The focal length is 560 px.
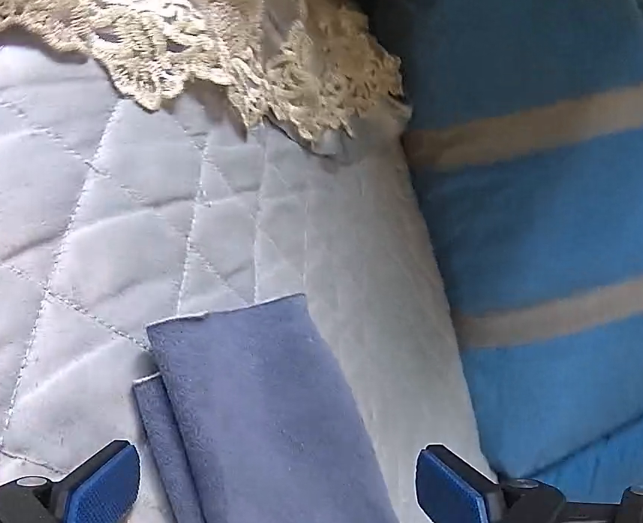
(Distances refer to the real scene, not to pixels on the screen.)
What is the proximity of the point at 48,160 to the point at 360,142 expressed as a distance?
1.107 feet

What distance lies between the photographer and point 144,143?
0.190m

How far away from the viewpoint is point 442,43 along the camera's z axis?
478 millimetres

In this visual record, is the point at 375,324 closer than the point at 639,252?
Yes

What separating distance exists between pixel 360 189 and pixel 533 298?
22.7 cm

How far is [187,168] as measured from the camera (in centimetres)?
21.4

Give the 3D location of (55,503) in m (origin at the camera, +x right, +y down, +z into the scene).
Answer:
(-0.051, 0.046, 0.092)

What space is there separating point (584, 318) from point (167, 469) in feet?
1.650

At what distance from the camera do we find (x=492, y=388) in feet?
1.848

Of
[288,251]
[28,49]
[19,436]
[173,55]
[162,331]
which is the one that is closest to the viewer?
[19,436]

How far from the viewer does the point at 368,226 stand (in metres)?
0.433

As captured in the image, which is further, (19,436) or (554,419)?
(554,419)

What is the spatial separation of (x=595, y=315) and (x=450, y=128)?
0.809 ft

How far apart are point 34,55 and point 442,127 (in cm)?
41.9

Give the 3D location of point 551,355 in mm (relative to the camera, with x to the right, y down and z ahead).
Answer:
(243, 93, 548)

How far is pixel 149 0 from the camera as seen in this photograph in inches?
7.60

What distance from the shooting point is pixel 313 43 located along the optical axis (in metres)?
0.358

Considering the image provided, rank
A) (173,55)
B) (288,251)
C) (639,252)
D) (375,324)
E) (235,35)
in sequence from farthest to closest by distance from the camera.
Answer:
(639,252) → (375,324) → (288,251) → (235,35) → (173,55)

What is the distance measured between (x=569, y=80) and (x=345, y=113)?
0.240 m

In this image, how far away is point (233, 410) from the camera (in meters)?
0.175

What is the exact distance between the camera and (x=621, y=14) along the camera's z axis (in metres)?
0.484

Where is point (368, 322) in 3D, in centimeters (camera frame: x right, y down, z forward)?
(3.2, 4.1, 37.7)

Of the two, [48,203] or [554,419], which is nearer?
[48,203]
